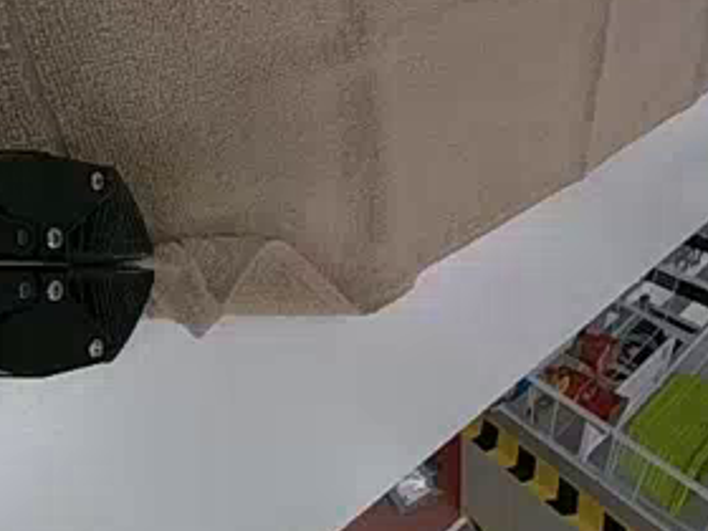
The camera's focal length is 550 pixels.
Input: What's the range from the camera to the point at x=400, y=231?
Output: About 0.349 m
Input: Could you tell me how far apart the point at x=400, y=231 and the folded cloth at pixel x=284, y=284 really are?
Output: About 0.096 m
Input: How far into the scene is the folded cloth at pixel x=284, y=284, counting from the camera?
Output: About 0.287 m
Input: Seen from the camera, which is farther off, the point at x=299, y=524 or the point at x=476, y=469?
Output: The point at x=476, y=469
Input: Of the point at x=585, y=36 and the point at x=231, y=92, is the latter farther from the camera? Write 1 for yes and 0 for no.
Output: 0
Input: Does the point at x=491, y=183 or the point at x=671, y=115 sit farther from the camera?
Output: The point at x=671, y=115
